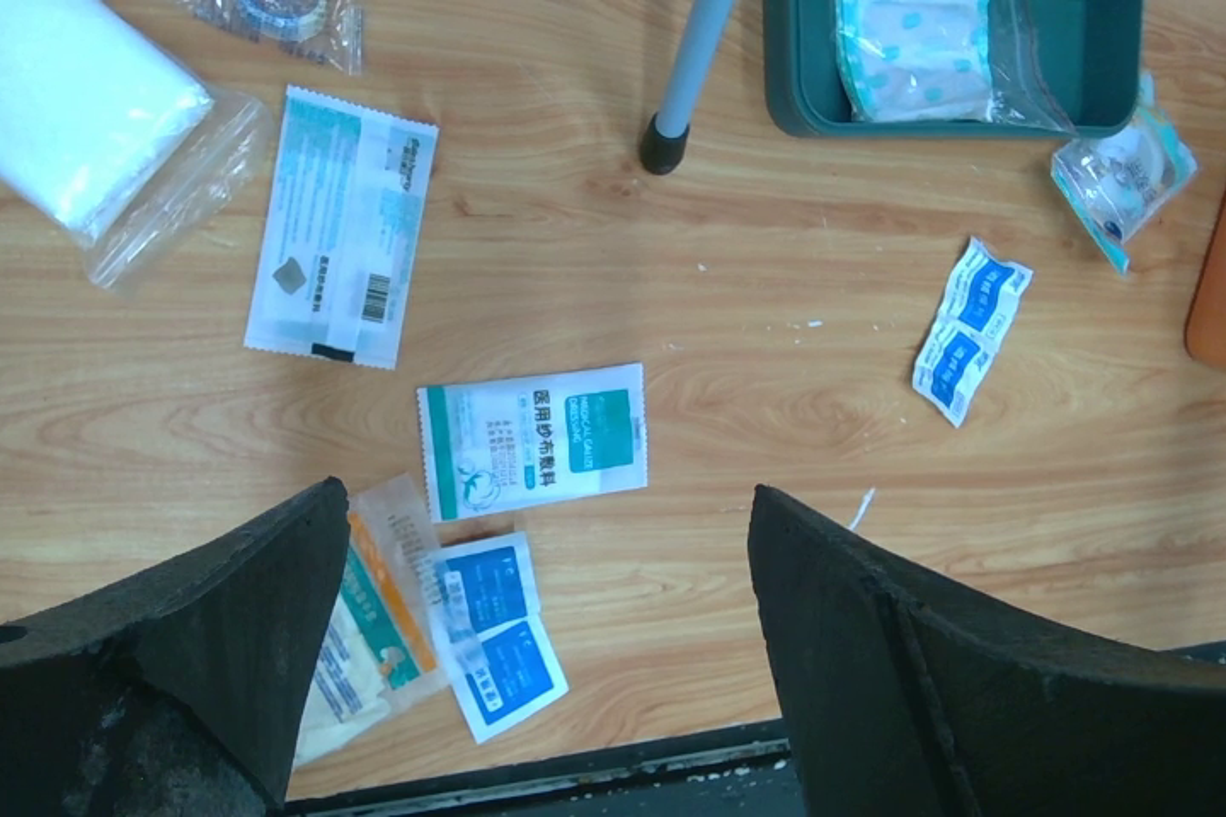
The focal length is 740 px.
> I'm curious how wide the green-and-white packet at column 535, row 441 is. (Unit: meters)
0.057 m.
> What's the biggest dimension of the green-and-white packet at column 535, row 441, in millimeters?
104 mm.
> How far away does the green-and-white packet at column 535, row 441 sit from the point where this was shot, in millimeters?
331 mm.
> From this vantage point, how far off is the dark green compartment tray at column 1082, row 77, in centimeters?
40.0 cm.
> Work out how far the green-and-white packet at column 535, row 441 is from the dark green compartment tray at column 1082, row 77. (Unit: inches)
14.4 in.
